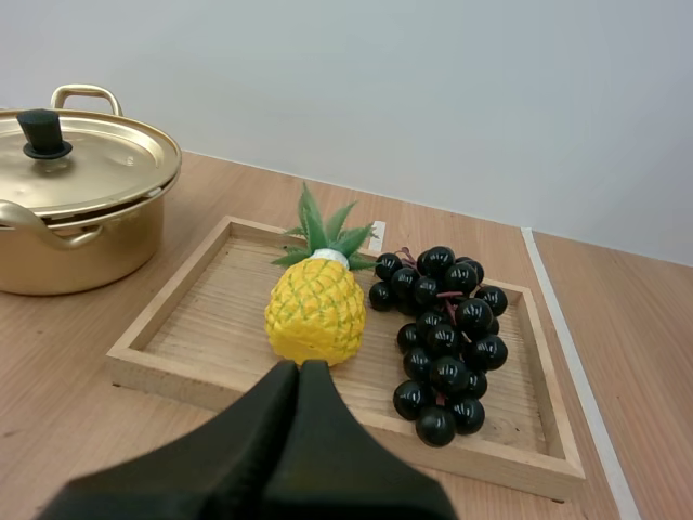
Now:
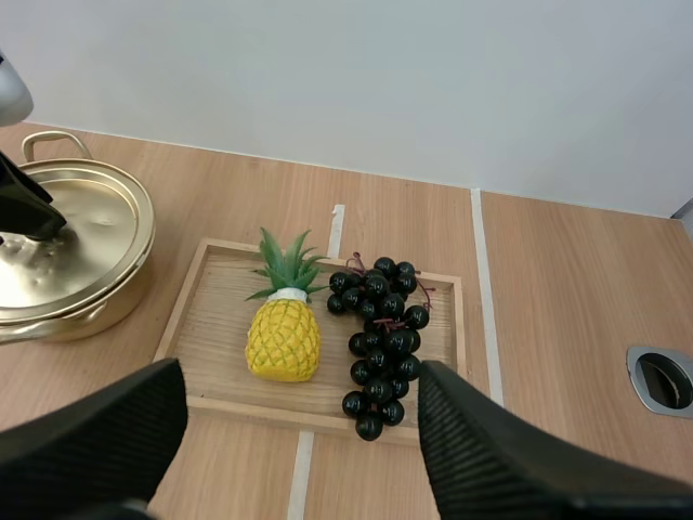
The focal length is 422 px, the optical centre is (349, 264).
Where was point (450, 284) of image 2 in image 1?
[518, 294]
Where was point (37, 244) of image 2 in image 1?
[34, 161]
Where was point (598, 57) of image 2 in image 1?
[663, 71]
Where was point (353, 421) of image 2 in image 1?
[409, 423]
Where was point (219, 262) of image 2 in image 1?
[240, 245]
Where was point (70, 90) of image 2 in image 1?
[118, 88]
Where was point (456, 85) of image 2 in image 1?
[513, 97]
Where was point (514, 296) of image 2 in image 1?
[593, 325]
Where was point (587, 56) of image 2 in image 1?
[651, 69]
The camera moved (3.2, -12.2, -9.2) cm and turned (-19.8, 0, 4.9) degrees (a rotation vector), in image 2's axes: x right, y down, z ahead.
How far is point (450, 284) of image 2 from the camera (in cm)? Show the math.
In image 1: (518, 294)
Lens distortion: small
Corrected for the turn = (518, 294) rotated by (19.8, 0, -4.9) degrees = (521, 130)
Disparity in y = 130 - 284 = -154 px
Pixels from centre = 130 - 264 = -134 px
Depth = (focal length * move down - pixels from centre * move ahead) / disparity = (422 * (-12.2) - (-134) * (-9.2)) / (-154) = (-5148.4 - 1232.8) / (-154) = -6381.2 / (-154) = 41.4 cm
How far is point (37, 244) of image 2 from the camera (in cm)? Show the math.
In image 1: (34, 161)
Lens distortion: small
Corrected for the turn = (34, 161) rotated by (19.8, 0, -4.9) degrees = (-29, 19)
Disparity in y = 19 - 244 = -225 px
Pixels from centre = 19 - 264 = -245 px
Depth = (focal length * move down - pixels from centre * move ahead) / disparity = (422 * (-12.2) - (-245) * (-9.2)) / (-225) = (-5148.4 - 2254) / (-225) = -7402.4 / (-225) = 32.9 cm
